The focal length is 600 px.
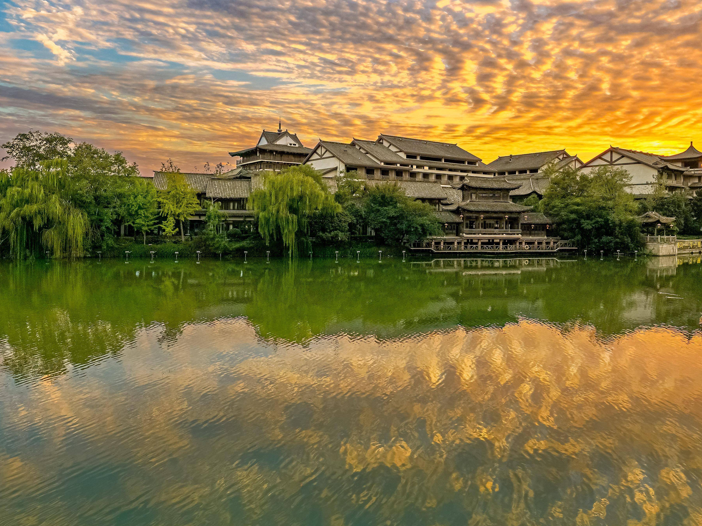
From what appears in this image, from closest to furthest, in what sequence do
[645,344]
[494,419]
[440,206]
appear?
[494,419] → [645,344] → [440,206]

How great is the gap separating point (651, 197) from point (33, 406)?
53312 mm

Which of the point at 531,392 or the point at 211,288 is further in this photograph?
the point at 211,288

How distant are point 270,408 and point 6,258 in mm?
32906

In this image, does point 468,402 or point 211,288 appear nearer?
point 468,402

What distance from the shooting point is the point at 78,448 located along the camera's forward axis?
36.6ft

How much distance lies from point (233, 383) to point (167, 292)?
13.7 metres

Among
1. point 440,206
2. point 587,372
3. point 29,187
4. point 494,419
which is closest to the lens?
point 494,419

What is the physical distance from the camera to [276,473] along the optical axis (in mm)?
10014

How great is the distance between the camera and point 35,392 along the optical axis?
14.1m

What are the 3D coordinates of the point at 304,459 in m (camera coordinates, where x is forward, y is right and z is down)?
(10.46, -0.67, 3.20)

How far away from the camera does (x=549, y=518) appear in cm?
843

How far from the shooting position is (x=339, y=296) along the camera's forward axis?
86.4 feet

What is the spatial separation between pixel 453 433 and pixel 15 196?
34189mm

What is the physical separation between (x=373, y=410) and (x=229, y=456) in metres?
3.16

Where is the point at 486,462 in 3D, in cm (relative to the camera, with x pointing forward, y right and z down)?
(1015, 234, 328)

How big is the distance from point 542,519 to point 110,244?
1444 inches

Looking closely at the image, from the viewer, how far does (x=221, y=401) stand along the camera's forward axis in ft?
44.1

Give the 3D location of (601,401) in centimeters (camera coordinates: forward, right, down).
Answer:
(1279, 552, 298)

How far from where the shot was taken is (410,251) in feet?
142

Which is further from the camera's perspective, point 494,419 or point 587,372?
point 587,372

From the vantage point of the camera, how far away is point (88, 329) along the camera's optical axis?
66.3 feet

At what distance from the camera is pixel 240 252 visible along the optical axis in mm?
41222
